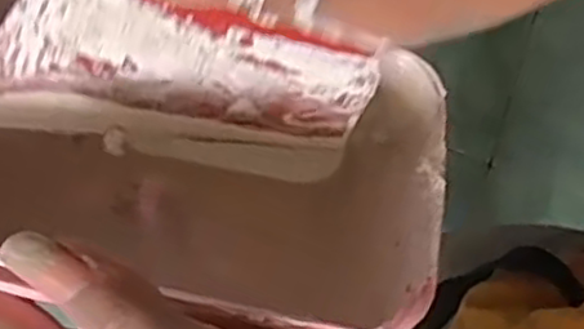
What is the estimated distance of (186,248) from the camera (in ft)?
1.095

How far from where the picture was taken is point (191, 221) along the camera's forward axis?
0.337 m

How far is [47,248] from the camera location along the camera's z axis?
23.5cm

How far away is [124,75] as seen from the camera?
0.265 metres

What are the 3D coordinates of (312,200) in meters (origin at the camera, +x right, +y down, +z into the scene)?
(0.008, 0.015, 0.351)

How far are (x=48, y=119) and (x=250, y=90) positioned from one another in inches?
2.65

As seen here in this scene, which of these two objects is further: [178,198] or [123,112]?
[178,198]

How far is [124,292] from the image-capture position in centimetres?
24.0

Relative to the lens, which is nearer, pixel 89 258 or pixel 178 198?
pixel 89 258

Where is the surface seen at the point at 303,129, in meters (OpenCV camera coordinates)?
(0.004, -0.012, 0.302)

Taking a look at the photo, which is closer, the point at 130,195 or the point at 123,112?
the point at 123,112

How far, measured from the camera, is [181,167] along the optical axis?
34.4cm

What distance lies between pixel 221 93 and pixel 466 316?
0.276 m

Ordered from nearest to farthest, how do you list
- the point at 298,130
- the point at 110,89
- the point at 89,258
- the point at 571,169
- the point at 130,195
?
the point at 89,258 → the point at 110,89 → the point at 298,130 → the point at 130,195 → the point at 571,169

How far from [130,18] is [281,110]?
0.222 feet

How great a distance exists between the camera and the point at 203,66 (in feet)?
0.879

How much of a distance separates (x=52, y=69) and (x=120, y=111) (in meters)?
0.030

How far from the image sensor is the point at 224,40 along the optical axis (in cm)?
26.2

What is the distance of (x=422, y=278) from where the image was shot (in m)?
0.292

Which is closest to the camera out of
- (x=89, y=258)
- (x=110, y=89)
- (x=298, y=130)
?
(x=89, y=258)

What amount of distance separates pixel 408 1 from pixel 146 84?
0.096 meters

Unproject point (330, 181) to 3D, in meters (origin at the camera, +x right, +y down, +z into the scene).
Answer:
(0.016, 0.007, 0.355)

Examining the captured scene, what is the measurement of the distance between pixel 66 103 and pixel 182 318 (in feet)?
0.262
